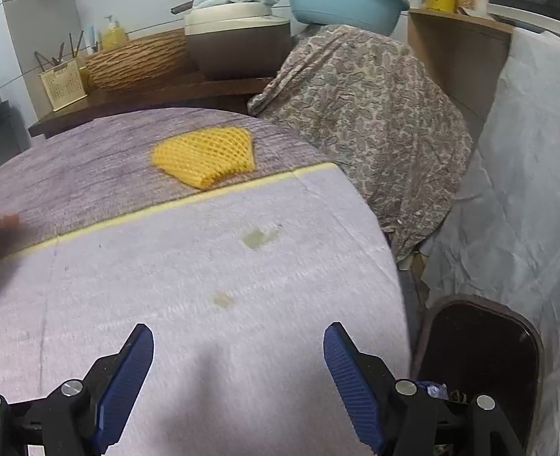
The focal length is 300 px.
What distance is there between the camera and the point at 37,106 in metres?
0.715

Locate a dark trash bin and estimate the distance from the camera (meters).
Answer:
[478, 359], 0.382 meters

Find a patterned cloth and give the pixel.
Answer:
[364,110]

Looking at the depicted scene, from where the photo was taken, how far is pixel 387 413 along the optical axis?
67 millimetres

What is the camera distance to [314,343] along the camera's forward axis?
0.538 feet

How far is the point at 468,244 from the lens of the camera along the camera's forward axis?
58.1 cm

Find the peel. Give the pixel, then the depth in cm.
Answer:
(6, 222), 22.8 cm

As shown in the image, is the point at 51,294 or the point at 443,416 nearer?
the point at 443,416

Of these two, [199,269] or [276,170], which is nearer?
[199,269]

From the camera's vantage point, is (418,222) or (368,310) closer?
(368,310)

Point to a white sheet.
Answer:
(555,207)

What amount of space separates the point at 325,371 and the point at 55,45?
1.274m

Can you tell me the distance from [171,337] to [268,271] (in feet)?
0.256

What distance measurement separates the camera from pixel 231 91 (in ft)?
2.146

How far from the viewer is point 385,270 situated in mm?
203

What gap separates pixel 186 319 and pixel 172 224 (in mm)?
99

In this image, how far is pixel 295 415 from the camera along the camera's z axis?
13.2 cm

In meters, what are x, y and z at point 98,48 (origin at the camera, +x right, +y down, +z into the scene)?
(-0.675, -0.730, 0.872)

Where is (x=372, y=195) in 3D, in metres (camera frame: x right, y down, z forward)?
(0.251, -0.088, 0.790)

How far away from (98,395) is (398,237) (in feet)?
2.960

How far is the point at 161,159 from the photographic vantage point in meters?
0.295
